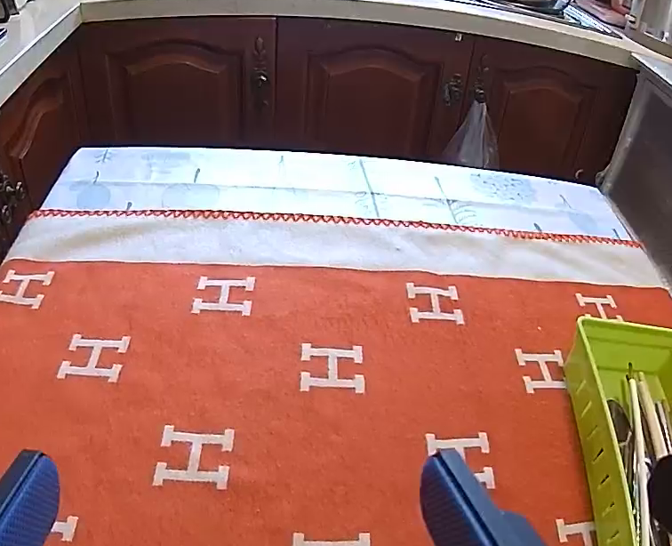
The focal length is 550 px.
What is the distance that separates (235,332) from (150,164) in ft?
0.882

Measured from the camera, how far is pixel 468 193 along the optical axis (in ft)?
1.965

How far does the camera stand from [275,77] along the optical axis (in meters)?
0.931

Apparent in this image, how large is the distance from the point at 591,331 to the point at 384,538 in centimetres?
22.9

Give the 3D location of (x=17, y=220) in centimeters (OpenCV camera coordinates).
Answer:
(-41.5, -7.4, 63.2)

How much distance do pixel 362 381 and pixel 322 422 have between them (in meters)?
0.046

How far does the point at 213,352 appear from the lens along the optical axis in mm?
383

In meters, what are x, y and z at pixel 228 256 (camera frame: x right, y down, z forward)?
(-0.092, -0.014, 0.464)

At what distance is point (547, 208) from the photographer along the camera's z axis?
23.65 inches

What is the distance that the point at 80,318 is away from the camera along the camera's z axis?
38.8cm

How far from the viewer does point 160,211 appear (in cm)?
50.1

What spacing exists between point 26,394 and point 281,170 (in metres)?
0.358

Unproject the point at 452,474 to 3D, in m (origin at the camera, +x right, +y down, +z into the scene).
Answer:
(0.024, 0.038, 0.099)

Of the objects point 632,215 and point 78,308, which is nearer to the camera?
point 78,308

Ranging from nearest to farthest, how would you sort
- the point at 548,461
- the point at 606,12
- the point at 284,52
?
the point at 548,461 < the point at 284,52 < the point at 606,12

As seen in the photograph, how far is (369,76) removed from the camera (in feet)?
3.137

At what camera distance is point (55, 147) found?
0.767 meters

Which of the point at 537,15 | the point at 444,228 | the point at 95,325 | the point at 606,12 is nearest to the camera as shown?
the point at 95,325

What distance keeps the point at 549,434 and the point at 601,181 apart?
943mm

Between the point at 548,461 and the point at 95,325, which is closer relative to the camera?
the point at 548,461

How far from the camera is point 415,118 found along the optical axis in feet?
3.351

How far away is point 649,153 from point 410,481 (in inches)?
36.44

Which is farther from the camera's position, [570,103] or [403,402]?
[570,103]
